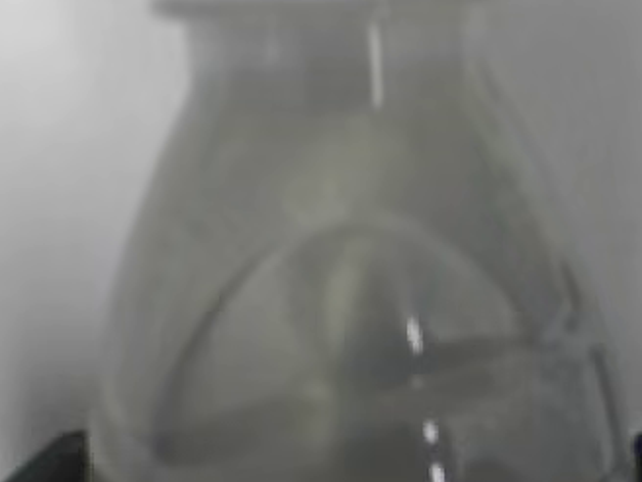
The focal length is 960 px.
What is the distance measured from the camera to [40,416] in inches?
5.24

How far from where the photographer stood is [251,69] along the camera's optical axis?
113 millimetres

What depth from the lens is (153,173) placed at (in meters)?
0.120

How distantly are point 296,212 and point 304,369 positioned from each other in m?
0.019

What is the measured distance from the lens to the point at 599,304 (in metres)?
0.131

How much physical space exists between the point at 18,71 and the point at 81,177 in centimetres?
1.5

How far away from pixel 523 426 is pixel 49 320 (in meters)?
0.063

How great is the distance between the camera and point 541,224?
0.401 ft

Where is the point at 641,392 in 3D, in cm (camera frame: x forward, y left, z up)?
(13.7, -4.6, -2.2)

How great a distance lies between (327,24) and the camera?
11.1 cm

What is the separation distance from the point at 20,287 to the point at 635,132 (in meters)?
0.081

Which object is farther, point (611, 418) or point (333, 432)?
point (611, 418)

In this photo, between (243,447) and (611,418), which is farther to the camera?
(611,418)

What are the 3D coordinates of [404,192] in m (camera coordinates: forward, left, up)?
(0.118, -0.010, 0.006)

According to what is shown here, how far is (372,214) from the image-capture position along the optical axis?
11.8 cm

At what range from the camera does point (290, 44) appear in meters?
0.112

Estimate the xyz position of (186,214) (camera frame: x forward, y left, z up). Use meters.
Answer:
(0.118, 0.016, 0.003)

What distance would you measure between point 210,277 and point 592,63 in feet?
0.177

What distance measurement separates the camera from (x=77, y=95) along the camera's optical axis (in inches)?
4.61

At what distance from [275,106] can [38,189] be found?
3.2cm
